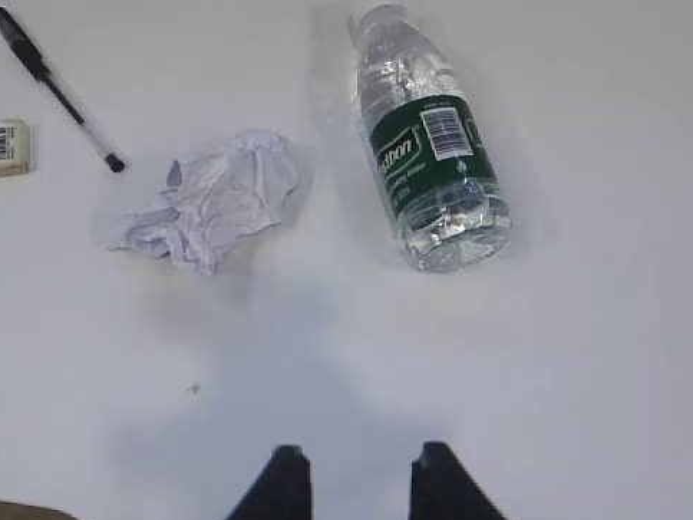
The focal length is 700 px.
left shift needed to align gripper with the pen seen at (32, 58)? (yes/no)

Yes.

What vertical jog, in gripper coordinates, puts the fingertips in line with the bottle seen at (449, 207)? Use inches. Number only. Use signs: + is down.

1.1

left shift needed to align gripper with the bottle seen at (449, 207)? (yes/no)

No.

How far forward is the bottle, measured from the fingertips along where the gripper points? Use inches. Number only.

10.3

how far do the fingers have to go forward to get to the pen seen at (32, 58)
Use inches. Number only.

15.1

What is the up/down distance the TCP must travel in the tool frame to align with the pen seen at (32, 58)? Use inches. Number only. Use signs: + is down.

-1.5

